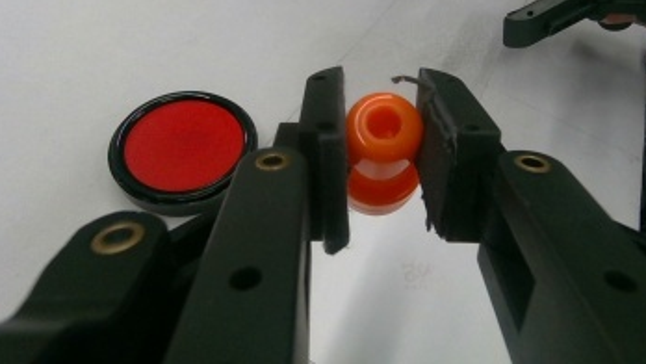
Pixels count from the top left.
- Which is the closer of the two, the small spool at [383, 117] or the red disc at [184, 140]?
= small spool
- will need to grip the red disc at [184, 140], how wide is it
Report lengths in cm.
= 5.5
